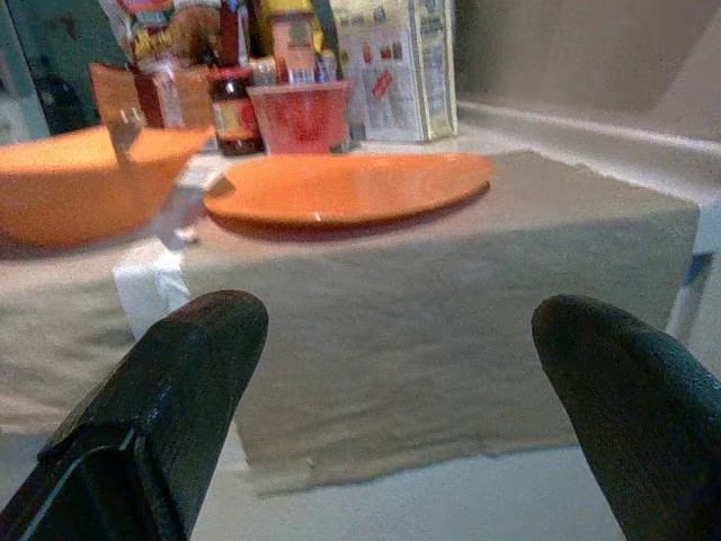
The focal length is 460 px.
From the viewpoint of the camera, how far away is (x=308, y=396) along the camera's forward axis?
1.048 ft

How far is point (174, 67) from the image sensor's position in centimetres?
59.7

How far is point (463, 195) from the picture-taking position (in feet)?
1.012

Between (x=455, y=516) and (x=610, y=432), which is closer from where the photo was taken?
(x=610, y=432)

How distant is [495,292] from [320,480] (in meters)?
0.208

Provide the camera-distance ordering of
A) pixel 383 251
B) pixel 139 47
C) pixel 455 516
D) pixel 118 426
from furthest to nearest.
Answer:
pixel 139 47 → pixel 455 516 → pixel 383 251 → pixel 118 426

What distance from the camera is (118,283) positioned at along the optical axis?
257 mm

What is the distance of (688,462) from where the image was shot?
0.058 meters

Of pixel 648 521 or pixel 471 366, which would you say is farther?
pixel 471 366

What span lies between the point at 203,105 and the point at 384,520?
545mm

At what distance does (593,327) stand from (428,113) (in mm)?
550

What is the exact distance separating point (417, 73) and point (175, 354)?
1.843 ft

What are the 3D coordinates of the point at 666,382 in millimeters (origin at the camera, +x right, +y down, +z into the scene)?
(42, 16, 64)

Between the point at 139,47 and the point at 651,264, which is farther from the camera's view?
the point at 139,47

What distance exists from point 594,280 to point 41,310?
13.47 inches

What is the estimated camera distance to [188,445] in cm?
6.7

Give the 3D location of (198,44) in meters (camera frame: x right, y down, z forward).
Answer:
(-0.221, -0.296, 0.594)

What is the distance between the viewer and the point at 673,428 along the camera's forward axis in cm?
6.1

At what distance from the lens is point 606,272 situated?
12.09 inches

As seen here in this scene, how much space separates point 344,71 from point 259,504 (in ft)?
1.744

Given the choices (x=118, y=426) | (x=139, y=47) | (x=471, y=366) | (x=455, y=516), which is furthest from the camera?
(x=139, y=47)

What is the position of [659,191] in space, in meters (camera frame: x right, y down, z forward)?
(0.214, -0.057, 0.328)

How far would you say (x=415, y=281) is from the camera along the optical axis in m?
0.290
